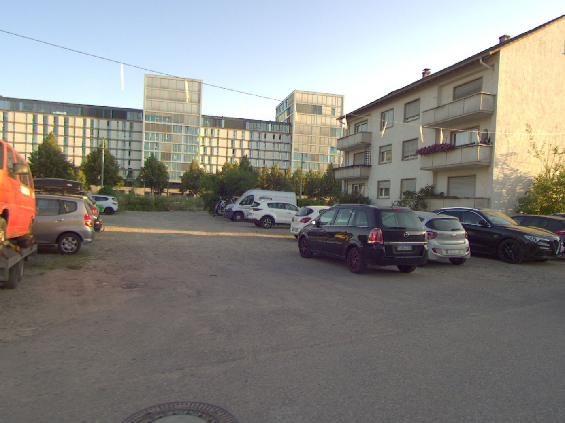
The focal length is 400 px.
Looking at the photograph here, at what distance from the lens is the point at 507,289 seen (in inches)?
328

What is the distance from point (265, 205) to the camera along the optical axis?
76.8ft

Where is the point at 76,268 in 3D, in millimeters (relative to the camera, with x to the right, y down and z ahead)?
(-4431, 1172, 8316)

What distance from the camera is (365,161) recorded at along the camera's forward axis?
34.9 metres

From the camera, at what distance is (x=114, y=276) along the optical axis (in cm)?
787

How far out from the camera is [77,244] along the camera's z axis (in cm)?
1112

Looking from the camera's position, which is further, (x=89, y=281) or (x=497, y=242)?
(x=497, y=242)

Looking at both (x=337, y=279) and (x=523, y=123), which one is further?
(x=523, y=123)

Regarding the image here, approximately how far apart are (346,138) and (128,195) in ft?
92.2

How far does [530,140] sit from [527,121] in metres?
1.31

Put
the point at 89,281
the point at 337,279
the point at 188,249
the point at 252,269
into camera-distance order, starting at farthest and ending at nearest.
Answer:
the point at 188,249, the point at 252,269, the point at 337,279, the point at 89,281

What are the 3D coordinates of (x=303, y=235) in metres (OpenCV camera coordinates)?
(0.62, 0.70, 12.18)

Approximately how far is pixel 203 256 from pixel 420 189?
69.4ft

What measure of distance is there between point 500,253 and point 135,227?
46.4ft

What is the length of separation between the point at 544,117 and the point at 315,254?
62.8ft

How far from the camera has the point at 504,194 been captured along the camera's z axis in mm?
23150

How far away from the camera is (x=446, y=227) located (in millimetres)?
11643

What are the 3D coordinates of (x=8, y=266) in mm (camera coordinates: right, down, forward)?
(-4640, 894, 6497)

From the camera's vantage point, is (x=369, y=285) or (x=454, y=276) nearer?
(x=369, y=285)

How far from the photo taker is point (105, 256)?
33.1 ft

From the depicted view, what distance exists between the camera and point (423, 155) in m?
26.8

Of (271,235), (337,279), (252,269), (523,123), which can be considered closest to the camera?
(337,279)

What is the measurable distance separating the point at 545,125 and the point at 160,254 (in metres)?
23.4
